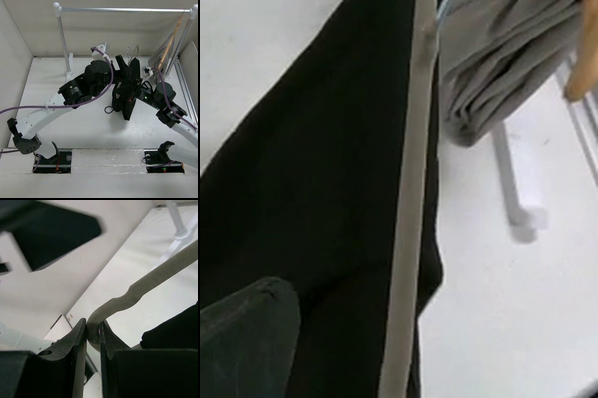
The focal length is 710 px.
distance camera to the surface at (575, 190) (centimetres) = 74.0
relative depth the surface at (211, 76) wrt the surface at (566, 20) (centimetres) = 12.9
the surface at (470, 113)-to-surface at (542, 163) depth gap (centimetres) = 10.8
